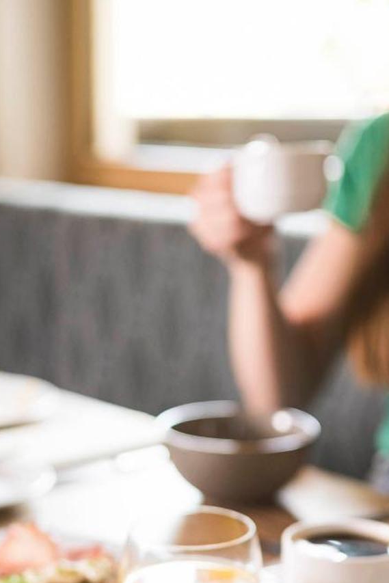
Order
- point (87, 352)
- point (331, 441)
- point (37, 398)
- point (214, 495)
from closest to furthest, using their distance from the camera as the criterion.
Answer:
point (214, 495) → point (37, 398) → point (331, 441) → point (87, 352)

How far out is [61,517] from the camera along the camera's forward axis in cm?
133

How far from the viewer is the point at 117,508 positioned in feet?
4.43

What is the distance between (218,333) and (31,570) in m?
1.50

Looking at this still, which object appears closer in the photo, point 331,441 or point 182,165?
point 331,441

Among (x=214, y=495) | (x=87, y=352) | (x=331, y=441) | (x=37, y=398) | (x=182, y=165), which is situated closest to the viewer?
(x=214, y=495)

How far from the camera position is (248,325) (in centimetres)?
188

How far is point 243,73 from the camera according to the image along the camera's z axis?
3.32 metres

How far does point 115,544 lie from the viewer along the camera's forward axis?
1.17 m

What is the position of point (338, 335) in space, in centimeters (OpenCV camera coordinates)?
(23, 7, 198)

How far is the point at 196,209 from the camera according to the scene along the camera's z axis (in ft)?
5.55

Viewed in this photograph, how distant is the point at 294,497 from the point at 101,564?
37 centimetres

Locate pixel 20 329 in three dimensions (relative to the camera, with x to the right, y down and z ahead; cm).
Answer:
(-43, 9, 303)

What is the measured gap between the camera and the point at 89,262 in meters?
2.81

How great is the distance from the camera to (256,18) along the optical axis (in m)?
3.27

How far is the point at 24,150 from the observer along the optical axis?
361 cm

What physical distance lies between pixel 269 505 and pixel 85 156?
2397 millimetres

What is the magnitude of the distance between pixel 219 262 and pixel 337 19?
2.80 feet

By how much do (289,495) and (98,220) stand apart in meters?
1.46

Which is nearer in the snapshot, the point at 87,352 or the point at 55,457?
the point at 55,457

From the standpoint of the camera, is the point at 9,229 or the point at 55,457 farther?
the point at 9,229

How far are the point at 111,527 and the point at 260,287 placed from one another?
62 centimetres

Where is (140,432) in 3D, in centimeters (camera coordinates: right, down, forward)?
(-7, 19, 167)
